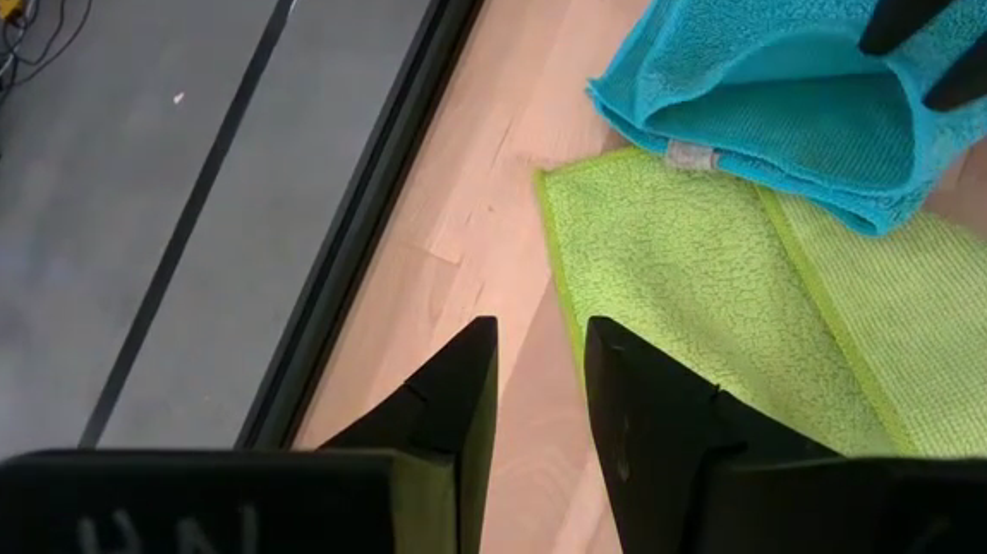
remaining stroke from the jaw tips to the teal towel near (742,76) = 15 cm
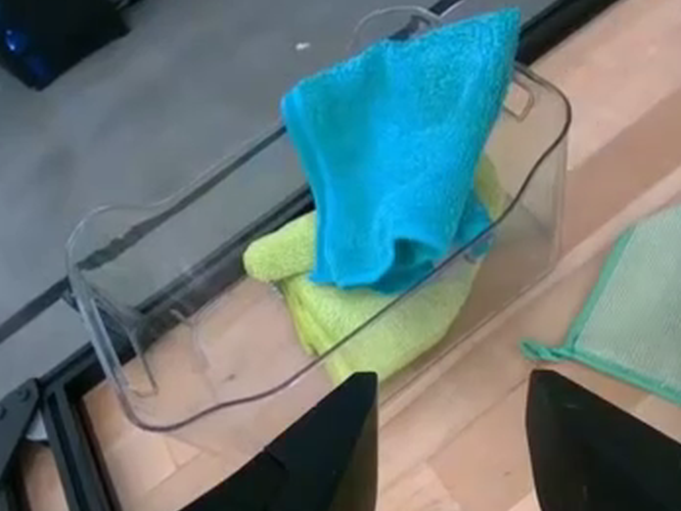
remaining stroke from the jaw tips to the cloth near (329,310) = 25 cm
